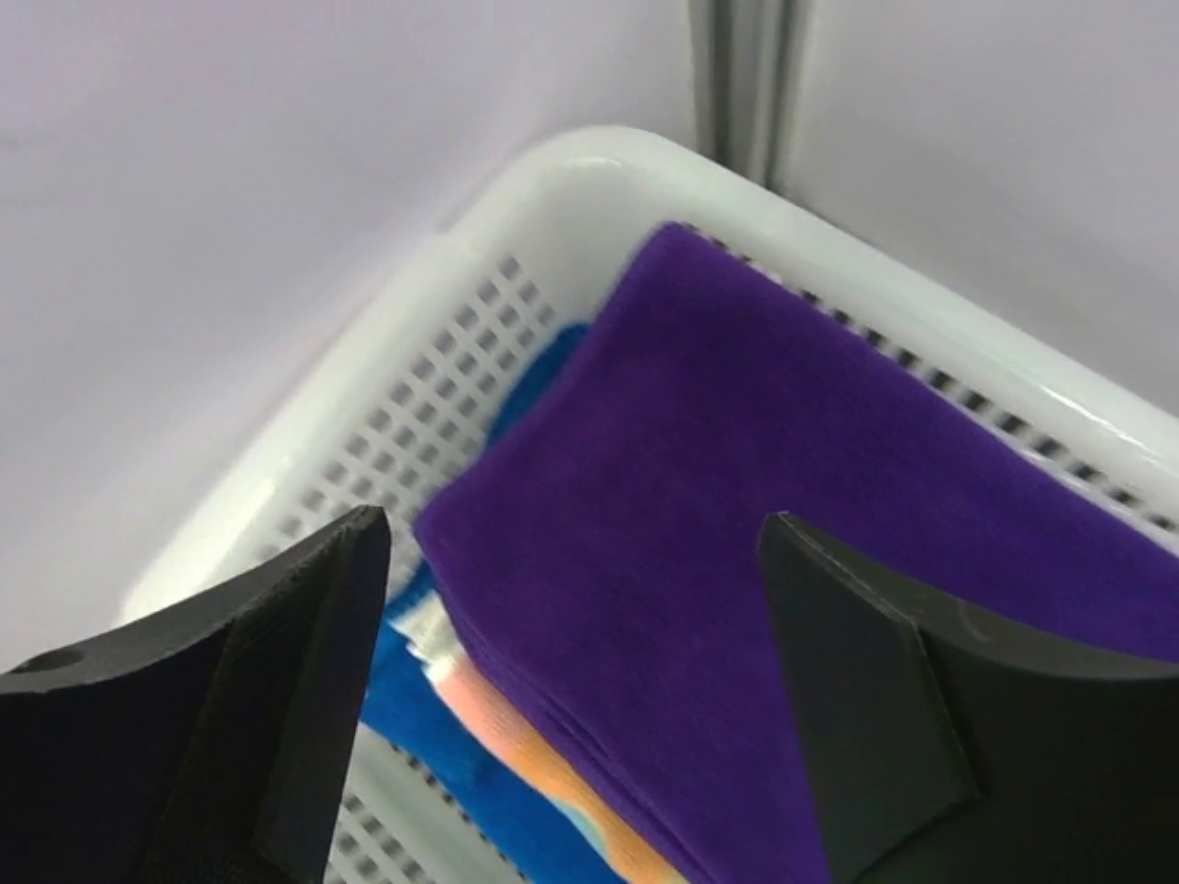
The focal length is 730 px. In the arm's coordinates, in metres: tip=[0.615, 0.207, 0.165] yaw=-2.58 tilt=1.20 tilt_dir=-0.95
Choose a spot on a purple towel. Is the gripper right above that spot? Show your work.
Purple towel: pixel (713, 406)
Going straight down, the gripper lands at: (612, 578)
Gap right in the picture ≈ 0.031 m
Gap up in the picture ≈ 0.050 m
Picture right, in the arm's axes = (cos(yaw), sin(yaw)) = (cos(-2.58), sin(-2.58)) = (-0.846, -0.533)
Picture up, in the arm's axes = (-sin(yaw), cos(yaw)) = (0.533, -0.846)
Move = gap right × picture right + gap up × picture up = 0.031 × (-0.846, -0.533) + 0.050 × (0.533, -0.846) = (0.000, -0.059) m
New position = tip + move = (0.615, 0.207) + (0.000, -0.059) = (0.615, 0.148) m
Length of the move = √(0.000² + (-0.059)²) = 0.059 m
Lined up (within 0.02 m)? 0.059 ≥ 0.02, so no
